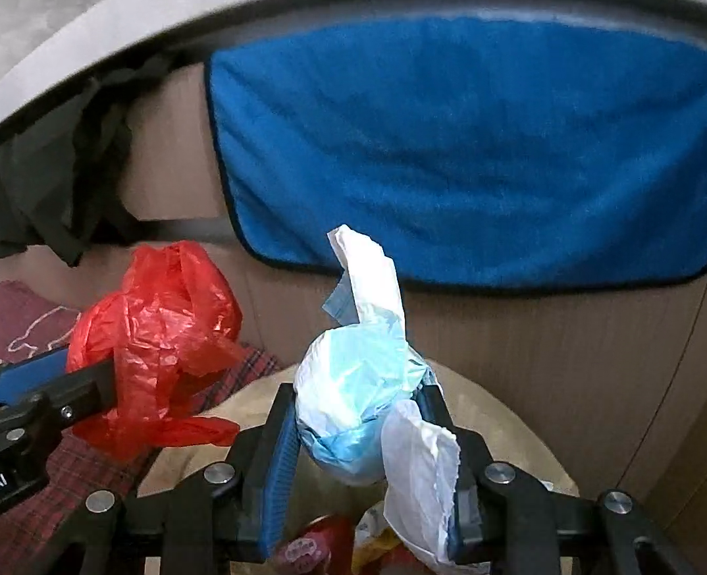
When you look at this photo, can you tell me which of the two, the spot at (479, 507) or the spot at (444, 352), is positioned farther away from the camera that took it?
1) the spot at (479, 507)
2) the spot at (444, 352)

2) the spot at (444, 352)

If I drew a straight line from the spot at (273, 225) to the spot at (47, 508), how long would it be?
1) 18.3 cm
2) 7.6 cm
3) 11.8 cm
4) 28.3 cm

4) 28.3 cm

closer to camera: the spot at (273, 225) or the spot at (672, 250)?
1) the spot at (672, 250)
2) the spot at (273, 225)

1) the spot at (672, 250)

